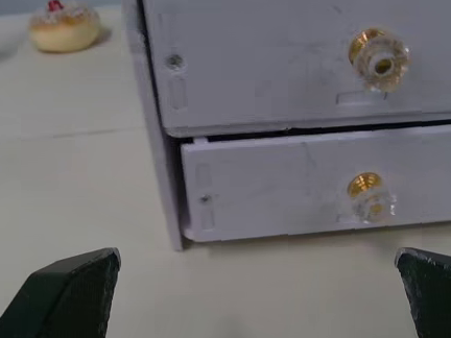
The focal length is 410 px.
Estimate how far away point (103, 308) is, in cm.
8.9
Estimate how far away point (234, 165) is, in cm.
17.2
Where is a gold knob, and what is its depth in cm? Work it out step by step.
Location: (378, 55)
Edges: (356, 37), (400, 81)
Apparent size = sqrt((400 - 356)^2 + (81 - 37)^2) = 62 px
Actual size: about 2.2 cm
Distance = focal length * actual size / apparent size = 410 * 2.2 / 62 = 14.5 cm
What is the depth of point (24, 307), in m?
0.07
